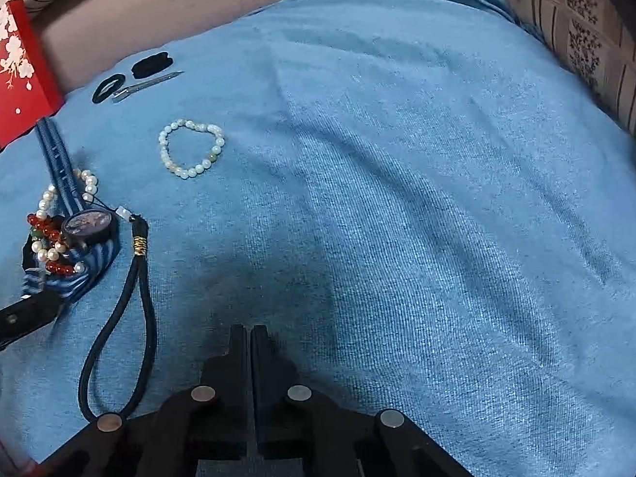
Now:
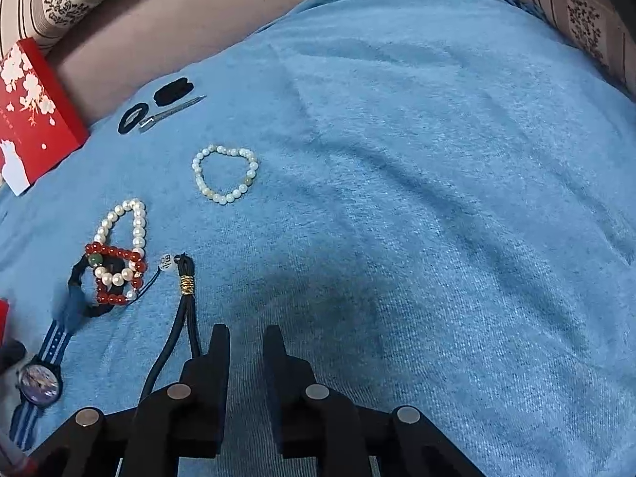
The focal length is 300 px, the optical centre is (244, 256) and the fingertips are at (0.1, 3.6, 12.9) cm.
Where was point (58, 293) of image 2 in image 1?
[13, 261]
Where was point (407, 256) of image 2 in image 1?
[369, 245]
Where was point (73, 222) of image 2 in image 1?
[34, 189]
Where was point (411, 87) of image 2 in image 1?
[395, 82]
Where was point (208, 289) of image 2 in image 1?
[160, 264]
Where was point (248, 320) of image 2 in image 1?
[198, 298]
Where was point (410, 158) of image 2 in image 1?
[383, 148]
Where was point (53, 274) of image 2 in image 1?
[10, 241]
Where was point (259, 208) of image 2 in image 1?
[220, 184]
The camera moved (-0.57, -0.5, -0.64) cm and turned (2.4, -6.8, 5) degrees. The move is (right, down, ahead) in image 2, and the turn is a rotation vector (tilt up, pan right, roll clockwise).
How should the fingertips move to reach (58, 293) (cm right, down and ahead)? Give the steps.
Match in image 1: (13, 261)
Lens distortion: too large to triangulate
Depth ≈ 24.8 cm
Right of the camera ≈ -17.9 cm
Down from the camera ≈ 3.6 cm
Offset = (right, down, depth) - fingertips = (-17.9, 3.6, 24.8) - (0.1, 3.6, 12.9) = (-18.0, 0.0, 11.9) cm
If I closed now, would that point be between the fingertips? no
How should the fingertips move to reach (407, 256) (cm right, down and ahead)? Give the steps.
Match in image 1: (369, 245)
Lens distortion: too large to triangulate
Depth ≈ 12.5 cm
Right of the camera ≈ 7.6 cm
Down from the camera ≈ 0.0 cm
Offset = (right, down, depth) - fingertips = (7.6, 0.0, 12.5) - (0.1, 3.6, 12.9) = (7.5, -3.6, -0.4) cm
If I closed now, would that point be between the fingertips? no
